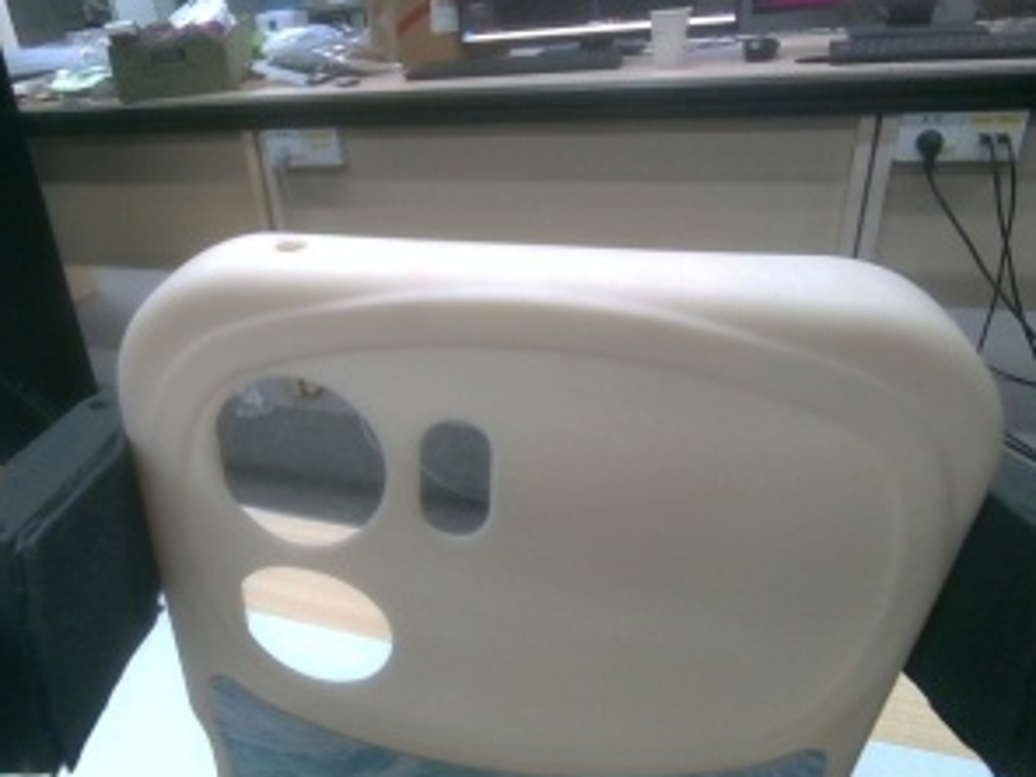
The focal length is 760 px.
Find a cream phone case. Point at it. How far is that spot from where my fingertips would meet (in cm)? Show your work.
Where the fingertips would meet: at (483, 409), depth: about 11.2 cm
Cream phone case: at (572, 519), depth: about 7.2 cm
Forward = object depth - fingertip depth = 7.2 - 11.2 = -4.0 cm
Right of the fingertips: about 0.5 cm
Down from the fingertips: about 0.8 cm
Total distance = sqrt(forward^2 + right^2 + down^2) = sqrt((-4.0)^2 + 0.5^2 + 0.8^2) = 4.1 cm
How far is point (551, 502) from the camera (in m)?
0.072
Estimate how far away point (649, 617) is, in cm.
7.5
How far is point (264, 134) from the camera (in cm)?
163.1
